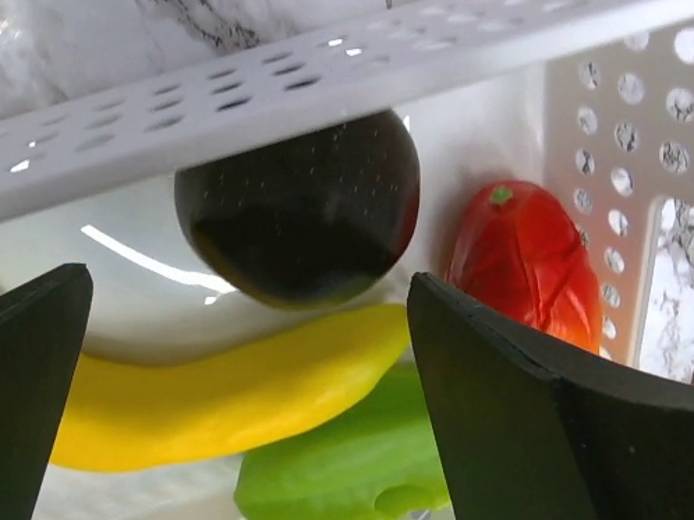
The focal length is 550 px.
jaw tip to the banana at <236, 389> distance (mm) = 55
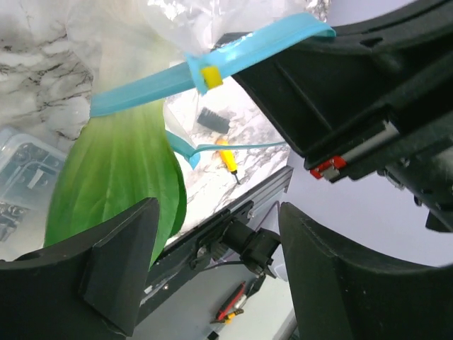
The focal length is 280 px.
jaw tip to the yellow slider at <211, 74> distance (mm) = 72
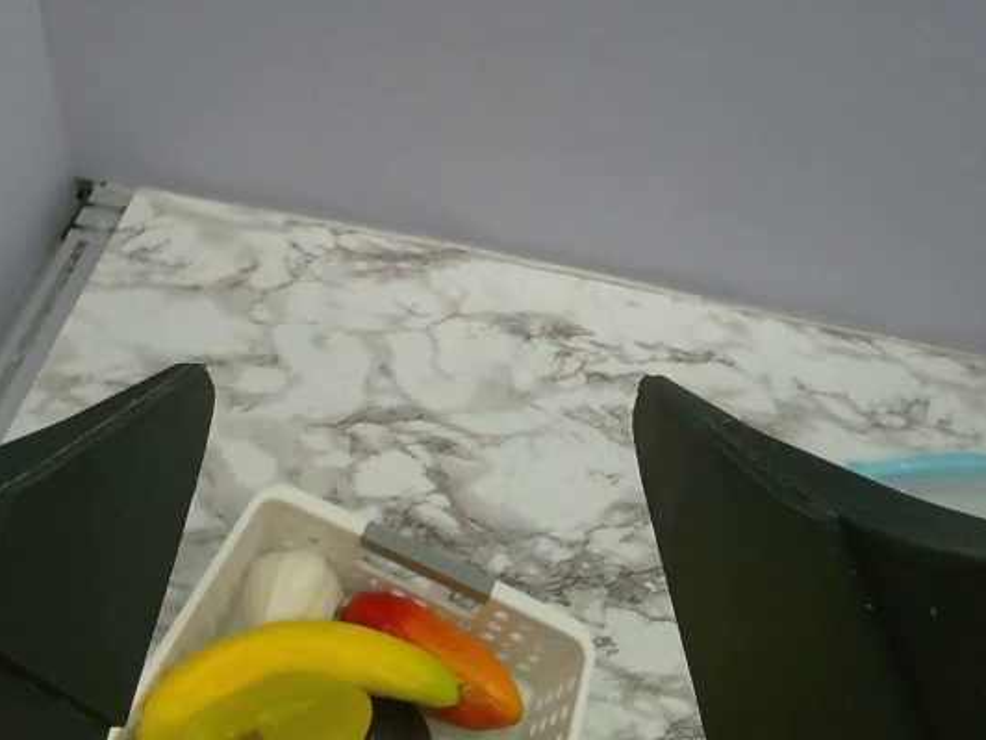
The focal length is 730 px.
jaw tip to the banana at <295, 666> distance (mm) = 263
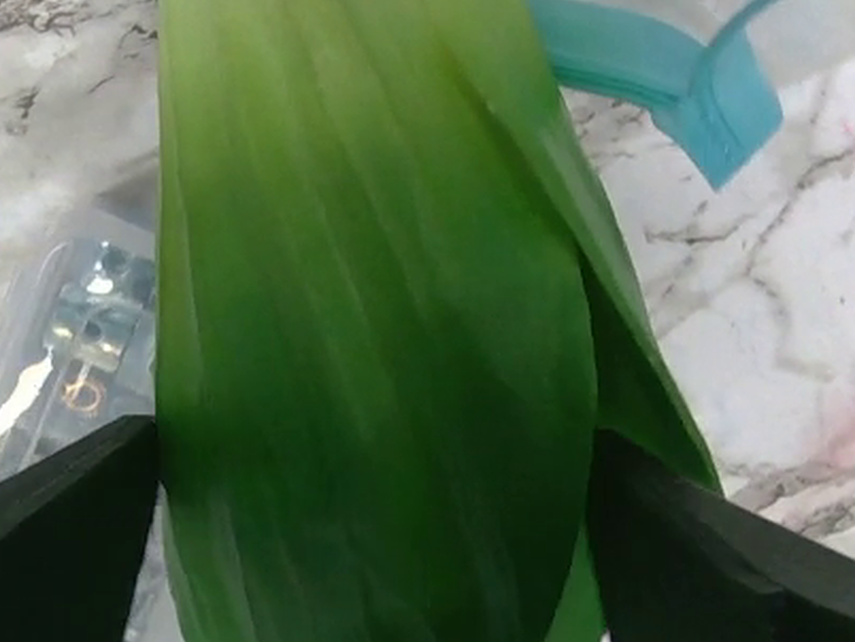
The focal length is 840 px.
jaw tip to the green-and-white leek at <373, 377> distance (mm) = 36
